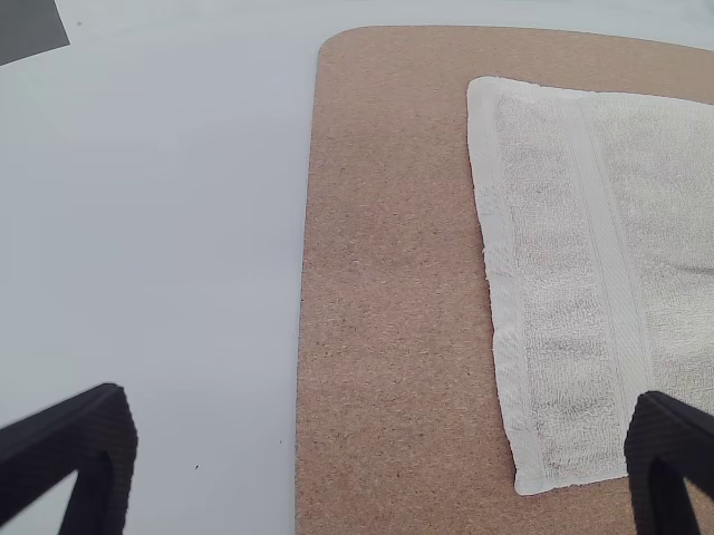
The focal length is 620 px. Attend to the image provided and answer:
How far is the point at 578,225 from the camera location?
0.34m

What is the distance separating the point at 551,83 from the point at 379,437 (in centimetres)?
28.0

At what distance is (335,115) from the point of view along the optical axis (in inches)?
15.54

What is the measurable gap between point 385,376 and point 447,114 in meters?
0.19

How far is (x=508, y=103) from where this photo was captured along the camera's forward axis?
0.40 meters

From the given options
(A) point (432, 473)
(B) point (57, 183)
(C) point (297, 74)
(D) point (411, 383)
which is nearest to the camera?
(A) point (432, 473)

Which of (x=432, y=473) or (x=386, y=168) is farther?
(x=386, y=168)

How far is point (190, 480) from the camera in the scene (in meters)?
0.27

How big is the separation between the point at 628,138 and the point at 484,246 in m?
0.14

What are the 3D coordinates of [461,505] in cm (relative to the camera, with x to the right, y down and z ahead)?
(3.5, 10.5, 26.6)

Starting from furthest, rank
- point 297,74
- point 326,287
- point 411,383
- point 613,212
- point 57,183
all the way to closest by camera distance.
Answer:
point 297,74 > point 57,183 > point 613,212 > point 326,287 > point 411,383

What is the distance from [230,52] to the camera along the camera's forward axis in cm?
43.7

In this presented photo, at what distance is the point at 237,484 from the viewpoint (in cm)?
27.3

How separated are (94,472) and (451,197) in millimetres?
297

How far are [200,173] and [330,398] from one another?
0.17 m

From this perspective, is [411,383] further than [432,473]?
Yes

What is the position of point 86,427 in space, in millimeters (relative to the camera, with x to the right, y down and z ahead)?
(-43, 22, 77)

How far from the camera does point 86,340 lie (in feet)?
1.03

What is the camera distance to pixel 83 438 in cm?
7.6

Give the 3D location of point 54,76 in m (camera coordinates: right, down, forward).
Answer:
(-0.295, -0.181, 0.444)

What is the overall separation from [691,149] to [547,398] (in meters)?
0.22

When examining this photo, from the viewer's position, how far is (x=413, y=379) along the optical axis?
299 mm

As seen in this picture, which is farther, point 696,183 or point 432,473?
point 696,183
